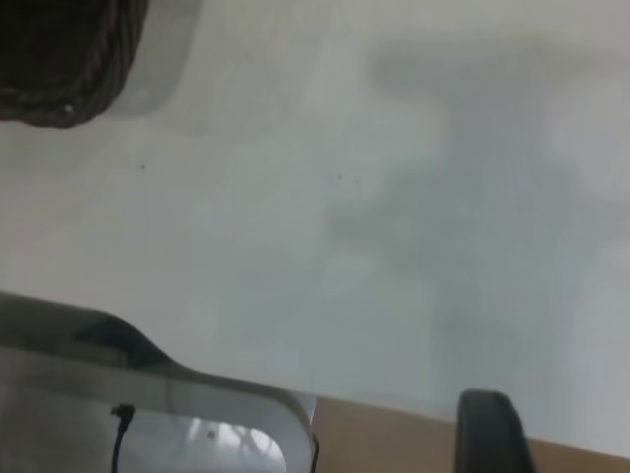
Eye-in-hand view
| farther object (the surface at (x=120, y=433) | the surface at (x=483, y=105)) | surface at (x=120, y=433) |
| distance camera to the surface at (x=306, y=375) (centimeters) | 44.6 |
| the surface at (x=56, y=390) / the surface at (x=595, y=271) distance (centimeters) | 53.1 |
